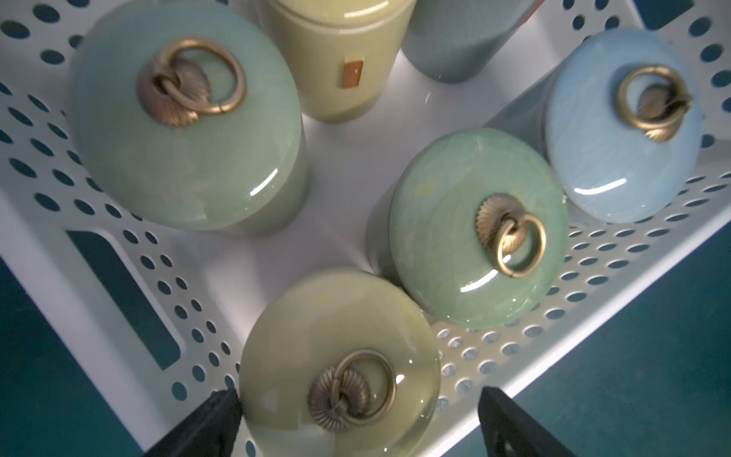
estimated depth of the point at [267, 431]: 89 mm
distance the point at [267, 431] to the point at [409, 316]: 62 mm
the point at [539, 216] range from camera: 100 mm
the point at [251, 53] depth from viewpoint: 90 mm
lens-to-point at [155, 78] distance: 78 mm
